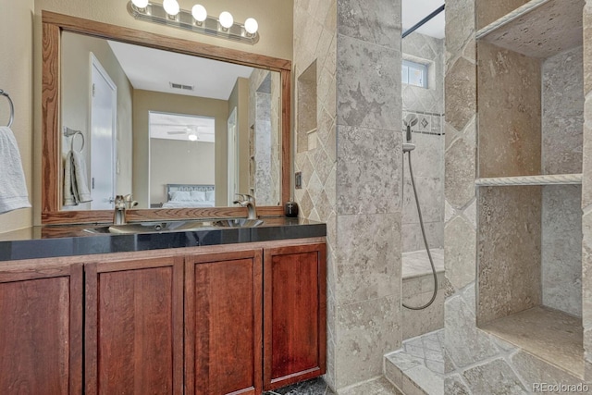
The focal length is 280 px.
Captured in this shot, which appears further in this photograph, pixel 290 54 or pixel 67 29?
pixel 290 54

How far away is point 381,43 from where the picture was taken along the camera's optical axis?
1.64 meters

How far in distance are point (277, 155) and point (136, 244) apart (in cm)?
120

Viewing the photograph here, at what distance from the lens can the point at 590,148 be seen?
62 centimetres

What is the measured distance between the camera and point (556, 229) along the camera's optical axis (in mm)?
925

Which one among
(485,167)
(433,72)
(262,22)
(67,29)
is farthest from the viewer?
(433,72)

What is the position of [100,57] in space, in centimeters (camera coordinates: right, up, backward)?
(-117, 84, -170)

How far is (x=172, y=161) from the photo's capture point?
1880mm

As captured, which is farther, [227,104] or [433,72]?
[433,72]

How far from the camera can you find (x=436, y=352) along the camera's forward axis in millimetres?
1808

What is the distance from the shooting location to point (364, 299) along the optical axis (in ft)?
5.29

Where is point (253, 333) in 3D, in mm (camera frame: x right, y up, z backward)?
(-213, -687, -1429)

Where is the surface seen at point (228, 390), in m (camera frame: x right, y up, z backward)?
(-0.33, -0.95, -1.39)

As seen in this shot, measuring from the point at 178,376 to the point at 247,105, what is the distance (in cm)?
169

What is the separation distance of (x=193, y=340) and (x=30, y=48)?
5.61 feet

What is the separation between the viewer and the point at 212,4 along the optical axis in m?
1.90

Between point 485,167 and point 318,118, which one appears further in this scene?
point 318,118

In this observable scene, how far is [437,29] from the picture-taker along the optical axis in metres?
2.80

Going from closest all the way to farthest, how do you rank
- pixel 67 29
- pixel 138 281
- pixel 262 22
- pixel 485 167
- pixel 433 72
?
1. pixel 485 167
2. pixel 138 281
3. pixel 67 29
4. pixel 262 22
5. pixel 433 72

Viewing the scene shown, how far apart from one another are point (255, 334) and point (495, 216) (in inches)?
46.3

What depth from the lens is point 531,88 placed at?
37.4 inches

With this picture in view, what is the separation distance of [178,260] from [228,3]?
1.77 meters

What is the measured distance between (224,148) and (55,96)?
945mm
